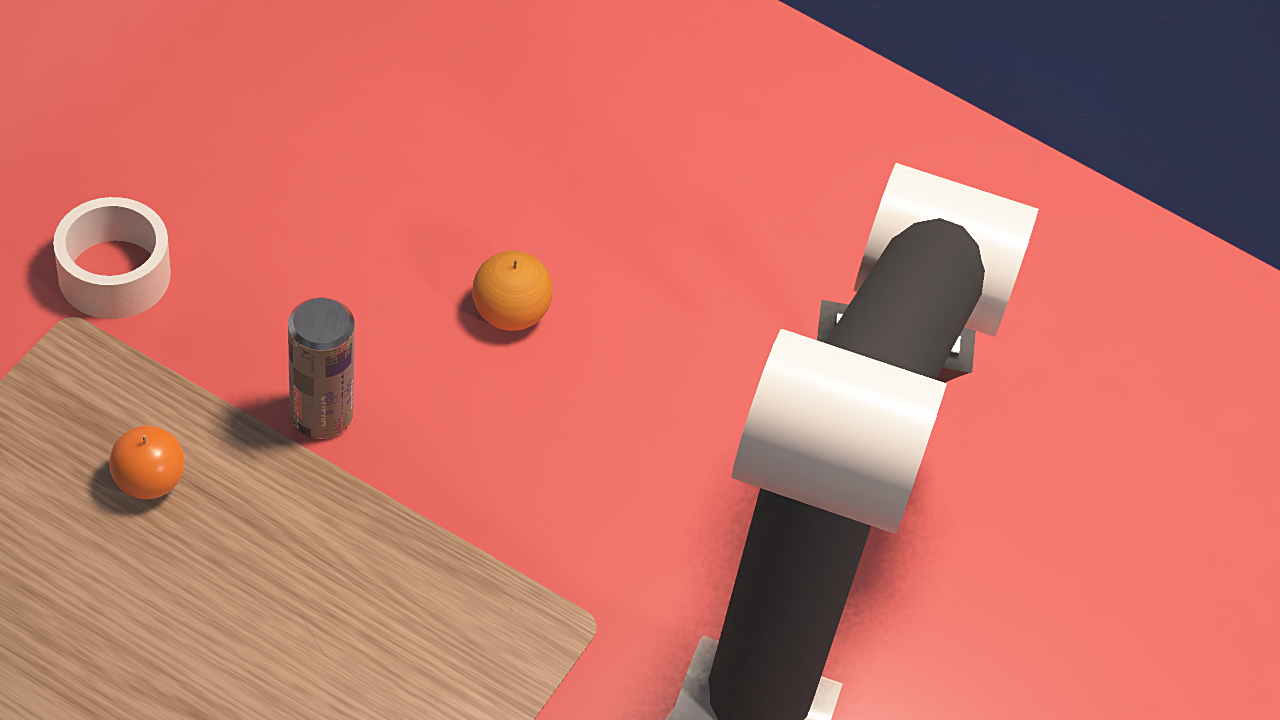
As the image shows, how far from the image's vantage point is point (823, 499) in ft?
5.17

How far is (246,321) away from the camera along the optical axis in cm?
215.8

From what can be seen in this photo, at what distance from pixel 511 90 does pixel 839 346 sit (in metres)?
0.80

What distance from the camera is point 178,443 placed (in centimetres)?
202.9

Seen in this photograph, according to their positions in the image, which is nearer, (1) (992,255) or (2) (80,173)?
(1) (992,255)

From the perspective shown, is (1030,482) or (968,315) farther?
(1030,482)

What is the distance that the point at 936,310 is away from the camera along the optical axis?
1.71 meters

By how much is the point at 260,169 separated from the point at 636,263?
1.148 ft

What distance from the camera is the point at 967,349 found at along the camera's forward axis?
2.01m

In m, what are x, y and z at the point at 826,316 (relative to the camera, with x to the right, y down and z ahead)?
(0.149, -0.035, 2.006)

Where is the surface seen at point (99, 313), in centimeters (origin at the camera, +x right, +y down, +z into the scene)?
(-46.1, -4.0, 213.9)

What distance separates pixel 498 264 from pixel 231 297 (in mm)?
236

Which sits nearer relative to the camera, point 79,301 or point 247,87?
point 79,301

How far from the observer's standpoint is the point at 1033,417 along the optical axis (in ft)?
7.17

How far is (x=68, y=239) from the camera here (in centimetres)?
214.3

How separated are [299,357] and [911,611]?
540 millimetres

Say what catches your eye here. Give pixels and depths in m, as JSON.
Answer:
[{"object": "can", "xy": [321, 367], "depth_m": 2.008}]

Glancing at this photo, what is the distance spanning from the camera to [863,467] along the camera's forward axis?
1551 millimetres
